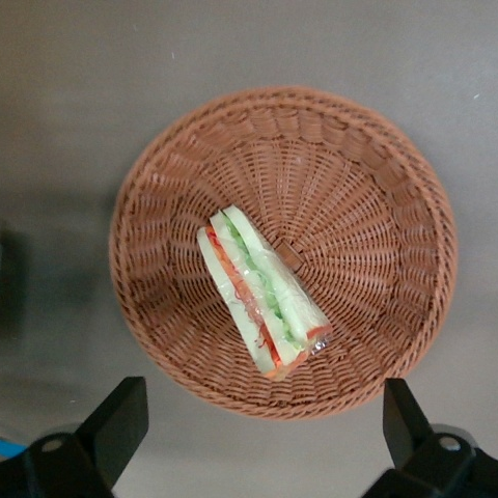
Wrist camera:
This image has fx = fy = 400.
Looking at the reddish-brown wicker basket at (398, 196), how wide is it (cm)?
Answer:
Approx. 29.0 cm
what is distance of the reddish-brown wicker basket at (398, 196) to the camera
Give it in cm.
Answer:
Approx. 34.7 cm
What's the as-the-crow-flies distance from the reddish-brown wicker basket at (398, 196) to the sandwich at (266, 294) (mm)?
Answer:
Approx. 143 mm
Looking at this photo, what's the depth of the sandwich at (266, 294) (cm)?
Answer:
Approx. 30.6 cm
